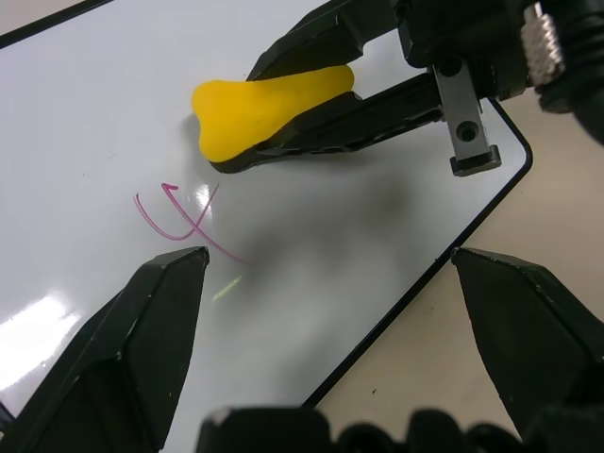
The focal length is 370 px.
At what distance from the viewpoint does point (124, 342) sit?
0.198 feet

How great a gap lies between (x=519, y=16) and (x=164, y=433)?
0.126 metres

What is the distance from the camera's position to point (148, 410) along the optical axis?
6.6 centimetres

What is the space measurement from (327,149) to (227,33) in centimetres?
9.3

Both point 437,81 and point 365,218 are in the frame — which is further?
point 365,218

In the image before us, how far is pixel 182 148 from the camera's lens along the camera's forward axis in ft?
0.554

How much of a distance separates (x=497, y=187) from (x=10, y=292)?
0.246 metres

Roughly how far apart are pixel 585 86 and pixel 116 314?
0.349 feet

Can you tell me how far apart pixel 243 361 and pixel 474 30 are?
14.4 cm

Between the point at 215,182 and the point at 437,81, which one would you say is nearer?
the point at 437,81

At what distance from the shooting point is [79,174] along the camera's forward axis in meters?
0.154

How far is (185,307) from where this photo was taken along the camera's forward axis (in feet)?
0.278

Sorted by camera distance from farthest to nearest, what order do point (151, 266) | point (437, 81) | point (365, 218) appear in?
point (365, 218) > point (437, 81) > point (151, 266)

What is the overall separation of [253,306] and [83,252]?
72 mm

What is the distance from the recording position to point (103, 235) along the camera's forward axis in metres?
0.152

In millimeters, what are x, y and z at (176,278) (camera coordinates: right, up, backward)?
(-27, -11, -79)

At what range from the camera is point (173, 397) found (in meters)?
0.076

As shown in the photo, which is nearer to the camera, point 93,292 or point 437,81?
point 437,81

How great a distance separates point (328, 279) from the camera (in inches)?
6.95

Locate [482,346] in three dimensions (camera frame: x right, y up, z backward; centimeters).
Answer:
(4.4, -2.9, -9.0)

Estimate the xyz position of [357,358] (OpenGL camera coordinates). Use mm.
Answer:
(25, -60, -172)

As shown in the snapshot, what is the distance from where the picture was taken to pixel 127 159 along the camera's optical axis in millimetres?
161

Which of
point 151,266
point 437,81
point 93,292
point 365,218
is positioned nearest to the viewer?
point 151,266
